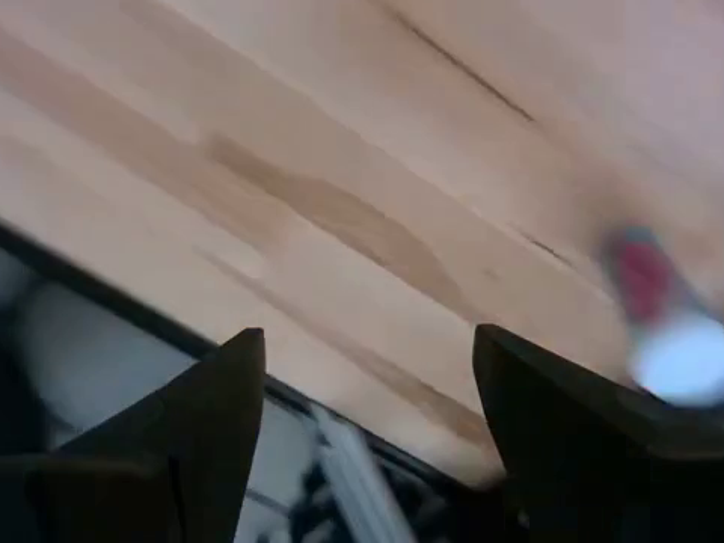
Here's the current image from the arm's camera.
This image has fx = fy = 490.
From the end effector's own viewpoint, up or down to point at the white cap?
down

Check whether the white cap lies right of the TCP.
Yes.

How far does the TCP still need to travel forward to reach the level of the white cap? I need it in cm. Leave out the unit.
2.3

